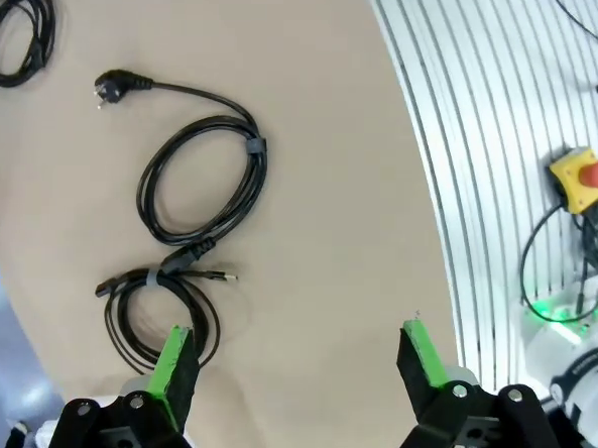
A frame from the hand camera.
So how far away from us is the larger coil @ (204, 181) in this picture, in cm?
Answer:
36.7 cm.
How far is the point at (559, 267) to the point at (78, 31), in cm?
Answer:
79.0 cm.
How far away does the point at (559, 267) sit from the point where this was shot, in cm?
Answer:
51.6 cm.
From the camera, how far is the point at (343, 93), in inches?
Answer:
13.4 in.
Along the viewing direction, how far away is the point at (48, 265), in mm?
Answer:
402 mm.
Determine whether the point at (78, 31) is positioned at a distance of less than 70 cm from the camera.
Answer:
Yes.
